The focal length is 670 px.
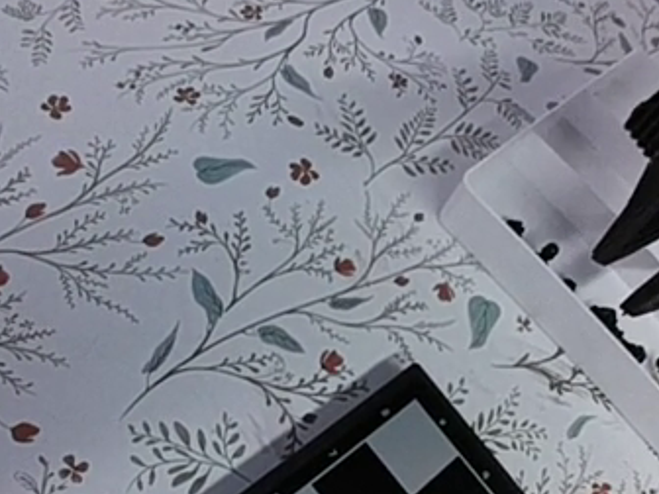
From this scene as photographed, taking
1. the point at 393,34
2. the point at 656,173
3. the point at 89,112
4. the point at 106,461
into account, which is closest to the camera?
the point at 106,461

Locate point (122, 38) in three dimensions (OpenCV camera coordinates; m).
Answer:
(-0.125, -0.127, 0.380)

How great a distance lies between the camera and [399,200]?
373 mm

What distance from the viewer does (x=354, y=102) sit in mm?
403

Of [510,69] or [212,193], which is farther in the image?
[510,69]

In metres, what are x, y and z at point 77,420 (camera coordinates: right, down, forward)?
(-0.108, 0.071, 0.264)

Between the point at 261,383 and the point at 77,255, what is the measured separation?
0.349 ft

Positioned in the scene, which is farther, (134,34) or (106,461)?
(134,34)

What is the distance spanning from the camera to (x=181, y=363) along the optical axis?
29.1cm

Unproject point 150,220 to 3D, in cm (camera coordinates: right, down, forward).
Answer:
(-8.8, -1.4, 32.2)

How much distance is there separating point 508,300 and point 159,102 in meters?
0.223

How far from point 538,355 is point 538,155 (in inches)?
4.93

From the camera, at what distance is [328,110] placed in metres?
0.393

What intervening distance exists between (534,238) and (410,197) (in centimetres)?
8.0

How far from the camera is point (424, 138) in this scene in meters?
0.404

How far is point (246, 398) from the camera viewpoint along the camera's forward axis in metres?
0.291

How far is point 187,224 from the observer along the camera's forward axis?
327 millimetres

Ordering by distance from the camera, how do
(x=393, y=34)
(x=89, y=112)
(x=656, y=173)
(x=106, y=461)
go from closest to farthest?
(x=106, y=461)
(x=656, y=173)
(x=89, y=112)
(x=393, y=34)

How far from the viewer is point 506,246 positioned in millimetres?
347

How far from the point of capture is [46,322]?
28.2cm

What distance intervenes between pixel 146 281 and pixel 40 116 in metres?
0.116

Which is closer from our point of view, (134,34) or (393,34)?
(134,34)

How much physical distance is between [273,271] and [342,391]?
0.068 m
